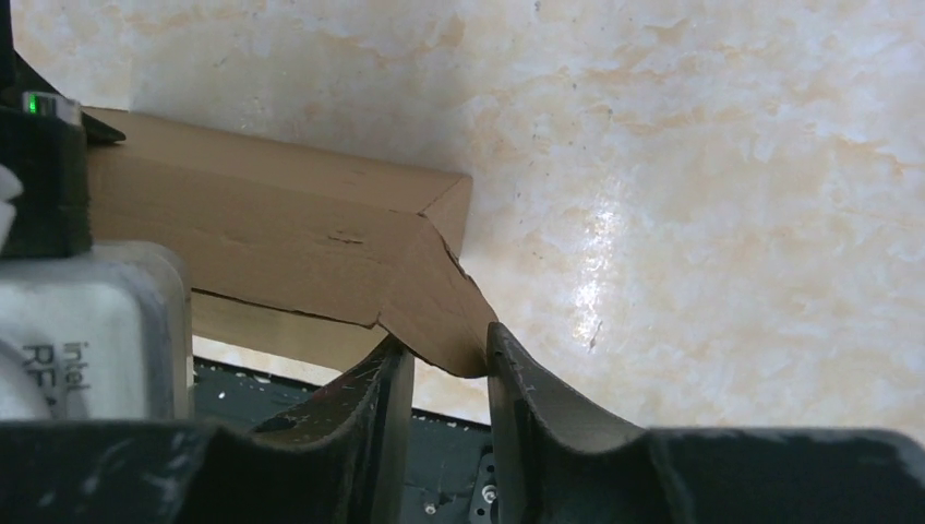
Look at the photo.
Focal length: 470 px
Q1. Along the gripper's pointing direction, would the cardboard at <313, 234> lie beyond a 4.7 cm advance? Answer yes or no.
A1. No.

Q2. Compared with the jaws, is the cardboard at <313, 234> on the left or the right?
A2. left

